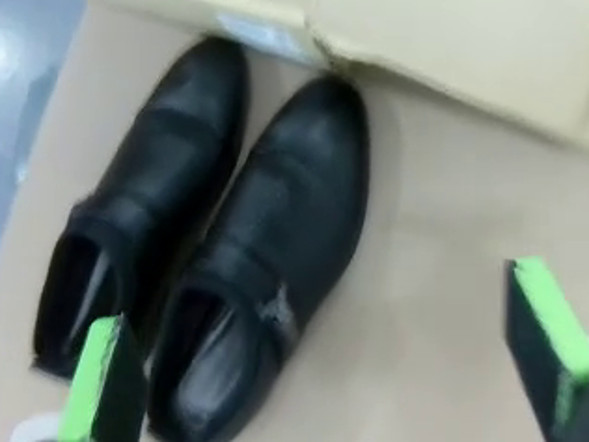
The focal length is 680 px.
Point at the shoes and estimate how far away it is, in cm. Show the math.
Position in the image: (226, 235)
Opposite edges: (159, 439), (363, 100)
Span in the image = sqrt((363 - 159)**2 + (439 - 100)**2) = 396 px
Real span ~ 25.9 cm
Distance from the camera = focal length * real span / span in the image = 680 * 25.9 / 396 = 44.5 cm
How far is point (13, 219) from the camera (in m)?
0.57
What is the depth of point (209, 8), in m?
0.42
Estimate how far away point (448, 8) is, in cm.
37.9
